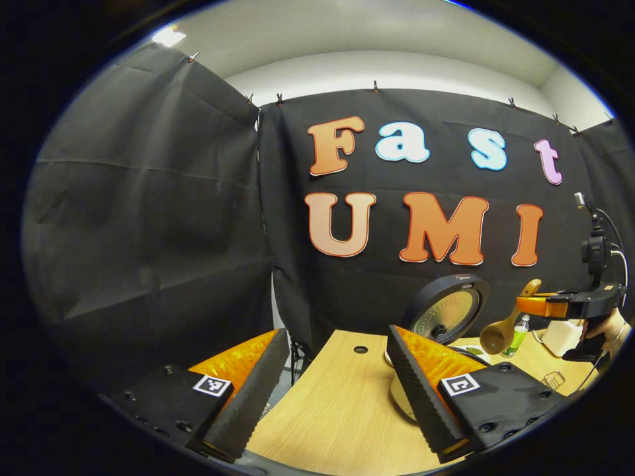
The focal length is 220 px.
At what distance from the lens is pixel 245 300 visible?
875 mm

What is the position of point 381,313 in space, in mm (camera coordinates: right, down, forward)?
(294, 395, 888)

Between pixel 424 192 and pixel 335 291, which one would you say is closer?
pixel 424 192

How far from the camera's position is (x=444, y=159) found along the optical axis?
0.736 metres

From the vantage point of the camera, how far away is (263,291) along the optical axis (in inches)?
40.62

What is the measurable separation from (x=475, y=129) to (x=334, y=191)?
0.784 metres

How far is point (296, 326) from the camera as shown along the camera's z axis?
113.0 centimetres

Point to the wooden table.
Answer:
(334, 403)

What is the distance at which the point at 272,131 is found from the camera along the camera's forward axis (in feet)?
3.409

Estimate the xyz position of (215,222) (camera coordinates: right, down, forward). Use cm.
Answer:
(-40.1, -7.0, 76.4)

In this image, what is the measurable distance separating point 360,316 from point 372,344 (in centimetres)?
20.0

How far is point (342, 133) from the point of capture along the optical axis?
2.952ft

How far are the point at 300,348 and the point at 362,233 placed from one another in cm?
90.5

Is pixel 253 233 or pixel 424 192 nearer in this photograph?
pixel 424 192

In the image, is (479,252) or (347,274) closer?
(479,252)

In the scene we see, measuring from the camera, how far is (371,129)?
2.791 feet

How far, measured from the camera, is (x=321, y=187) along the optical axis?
0.970 metres

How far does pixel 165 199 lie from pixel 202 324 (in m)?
0.493
